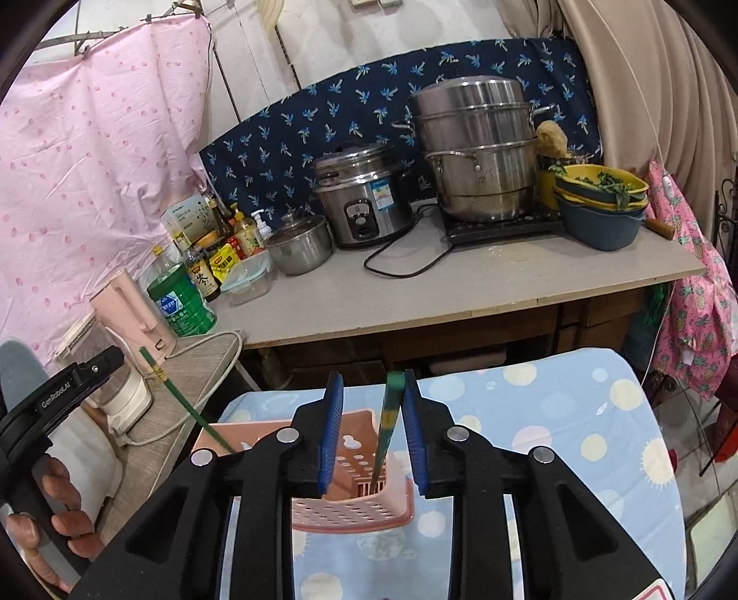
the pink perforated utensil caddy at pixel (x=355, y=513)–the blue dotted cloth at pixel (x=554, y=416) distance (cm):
25
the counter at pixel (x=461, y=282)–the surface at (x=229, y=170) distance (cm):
98
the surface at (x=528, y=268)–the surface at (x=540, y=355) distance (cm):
34
